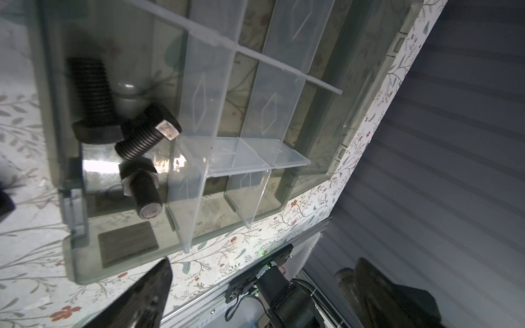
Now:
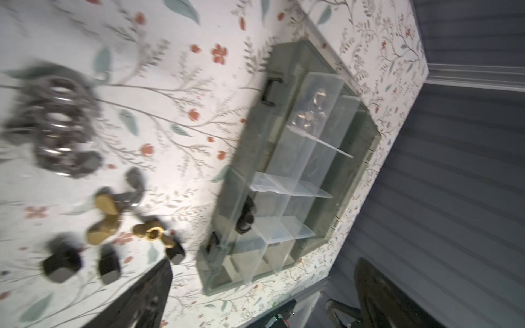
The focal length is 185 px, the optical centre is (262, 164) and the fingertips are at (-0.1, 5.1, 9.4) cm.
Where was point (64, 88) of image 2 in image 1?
out of view
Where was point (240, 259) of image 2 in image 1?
[178, 211]
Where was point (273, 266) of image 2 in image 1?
[243, 216]
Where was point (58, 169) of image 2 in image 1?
out of view
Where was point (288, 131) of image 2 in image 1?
out of view
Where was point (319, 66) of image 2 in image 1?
out of view
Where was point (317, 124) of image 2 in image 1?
out of view
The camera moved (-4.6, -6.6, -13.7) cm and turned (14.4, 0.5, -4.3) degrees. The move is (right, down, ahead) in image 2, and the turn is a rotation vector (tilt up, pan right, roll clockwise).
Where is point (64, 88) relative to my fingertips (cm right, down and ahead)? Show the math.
Match in image 1: out of view, so can't triangulate
Depth ≈ 12.3 cm
Right of the camera ≈ -13.2 cm
Down from the camera ≈ -4.8 cm
From the fingertips = (right, down, depth) − fingertips = (-13.2, -4.8, 12.3) − (-0.1, 5.1, 9.4) = (-13.1, -9.9, 2.9) cm
Between the fingers? no
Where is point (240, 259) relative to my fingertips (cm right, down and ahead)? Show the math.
Match in image 1: (178, 211)
Lens distortion: small
With the camera's turn undone = (178, 211) rotated by (-14.4, -0.5, 4.3) degrees = (162, 258)
Shift in x = 162 − 240 = -78 px
Pixels from centre = 162 − 262 = -100 px
Depth = (focal length × move right − pixels from centre × move ahead) / shift = (185 × (-4.6) − (-100) × (-13.7)) / (-78) = (-851 − 1370) / (-78) = -2221 / (-78) = 28.5 cm
Right of the camera ≈ -3.5 cm
Down from the camera ≈ 13.8 cm
From the fingertips = (right, down, depth) − fingertips = (-3.5, 13.8, 28.5) − (-0.1, 5.1, 9.4) = (-3.4, 8.7, 19.1) cm
Between the fingers? no
